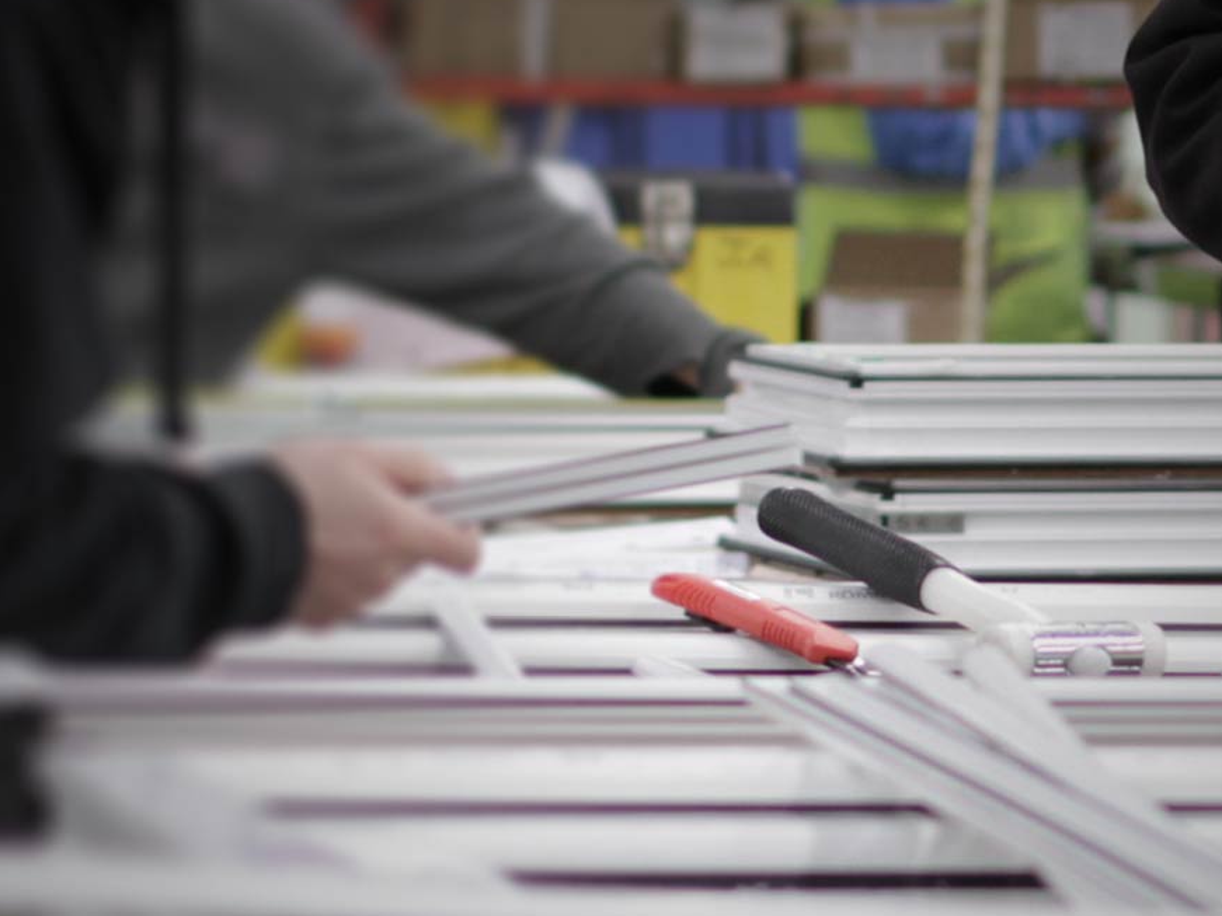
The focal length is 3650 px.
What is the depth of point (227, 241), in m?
1.377
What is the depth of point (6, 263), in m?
1.348
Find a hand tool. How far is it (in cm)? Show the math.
Location: (956, 592)
Opposite edges: (756, 507), (1160, 674)
Size in the image = √((1160 − 756)² + (674 − 507)²) = 437 px
True size ≈ 24.3 cm
Depth = focal length × true size ÷ size in the image = 3650 × 24.3 ÷ 437 = 203.0 cm
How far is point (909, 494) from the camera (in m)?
2.629
